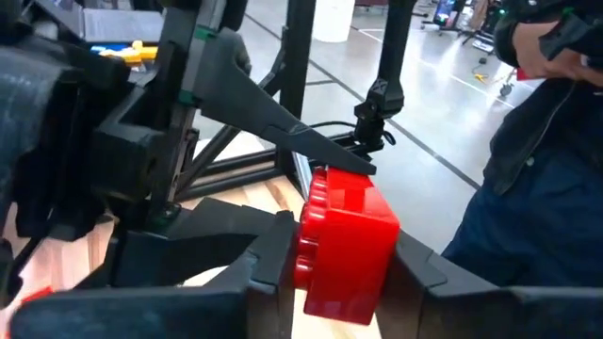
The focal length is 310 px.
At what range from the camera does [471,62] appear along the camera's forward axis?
14.534ft

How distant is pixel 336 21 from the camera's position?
3910mm

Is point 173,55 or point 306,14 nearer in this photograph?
point 173,55

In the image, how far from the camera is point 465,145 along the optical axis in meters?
2.58

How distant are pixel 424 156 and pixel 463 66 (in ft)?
8.66

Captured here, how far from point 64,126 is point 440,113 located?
3.30 metres

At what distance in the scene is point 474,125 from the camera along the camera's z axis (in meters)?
2.89

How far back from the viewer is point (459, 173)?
224.4cm

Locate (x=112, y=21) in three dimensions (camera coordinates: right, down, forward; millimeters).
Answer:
(-641, -506, 1010)

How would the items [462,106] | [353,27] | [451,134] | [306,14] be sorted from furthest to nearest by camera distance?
[353,27]
[462,106]
[451,134]
[306,14]

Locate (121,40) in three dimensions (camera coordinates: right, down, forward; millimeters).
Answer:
(-541, -389, 893)

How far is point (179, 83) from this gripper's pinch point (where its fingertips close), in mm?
76

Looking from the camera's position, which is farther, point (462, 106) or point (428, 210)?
point (462, 106)

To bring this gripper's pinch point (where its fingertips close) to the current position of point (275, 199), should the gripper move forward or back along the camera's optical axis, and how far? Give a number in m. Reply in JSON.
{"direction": "forward", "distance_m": 0.486}

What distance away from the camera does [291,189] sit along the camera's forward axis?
0.62 metres

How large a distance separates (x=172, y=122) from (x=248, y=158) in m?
0.54

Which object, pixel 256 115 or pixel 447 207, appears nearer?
pixel 256 115

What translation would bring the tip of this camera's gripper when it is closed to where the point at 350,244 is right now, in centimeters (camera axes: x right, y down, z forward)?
(0.2, 0.0, -3.0)

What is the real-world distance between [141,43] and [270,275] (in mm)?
1019

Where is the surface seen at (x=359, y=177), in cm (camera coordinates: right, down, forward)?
(2.2, 0.2, 12.1)

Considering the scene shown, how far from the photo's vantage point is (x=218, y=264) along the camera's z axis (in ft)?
0.40

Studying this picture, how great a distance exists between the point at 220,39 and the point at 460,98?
12.467 feet

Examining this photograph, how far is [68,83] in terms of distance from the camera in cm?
8.4

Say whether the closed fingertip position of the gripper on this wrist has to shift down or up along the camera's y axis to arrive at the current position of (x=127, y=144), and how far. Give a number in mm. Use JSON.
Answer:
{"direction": "up", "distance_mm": 28}

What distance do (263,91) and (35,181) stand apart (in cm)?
7.6

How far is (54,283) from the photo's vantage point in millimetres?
409

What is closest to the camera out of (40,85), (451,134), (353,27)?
(40,85)
